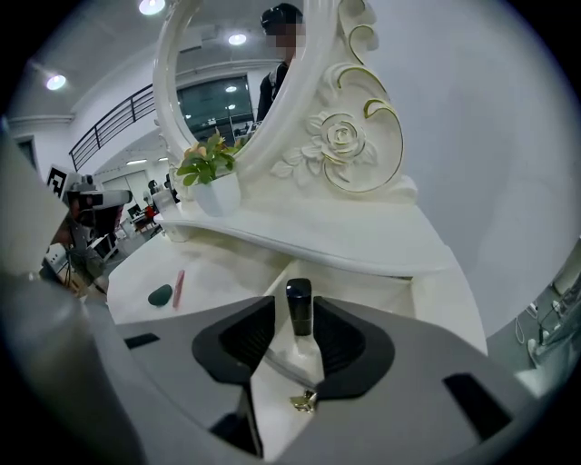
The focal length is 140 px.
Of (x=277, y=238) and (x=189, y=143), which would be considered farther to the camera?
(x=189, y=143)

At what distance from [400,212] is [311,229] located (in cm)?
13.1

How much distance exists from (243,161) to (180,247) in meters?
0.334

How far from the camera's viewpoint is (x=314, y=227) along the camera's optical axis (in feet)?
0.554

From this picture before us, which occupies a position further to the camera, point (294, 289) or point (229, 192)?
point (229, 192)

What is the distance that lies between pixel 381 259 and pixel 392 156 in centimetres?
14.2

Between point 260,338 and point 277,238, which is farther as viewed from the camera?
point 277,238

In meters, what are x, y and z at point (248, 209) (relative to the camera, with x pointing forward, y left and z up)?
(0.250, 0.087, 0.042)

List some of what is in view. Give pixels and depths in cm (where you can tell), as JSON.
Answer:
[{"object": "small open drawer", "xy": [272, 363]}, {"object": "black tube", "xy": [299, 304], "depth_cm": 10.5}]

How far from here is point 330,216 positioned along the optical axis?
0.602 feet

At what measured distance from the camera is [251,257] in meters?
0.279

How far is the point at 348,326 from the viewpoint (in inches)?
2.59

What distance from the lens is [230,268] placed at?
10.18 inches

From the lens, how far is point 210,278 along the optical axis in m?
0.240

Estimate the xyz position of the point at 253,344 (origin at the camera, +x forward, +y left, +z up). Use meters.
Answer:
(0.075, 0.027, -0.076)

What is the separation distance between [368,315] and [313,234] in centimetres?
10.2

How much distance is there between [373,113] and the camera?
131 millimetres

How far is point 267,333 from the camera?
9.0cm
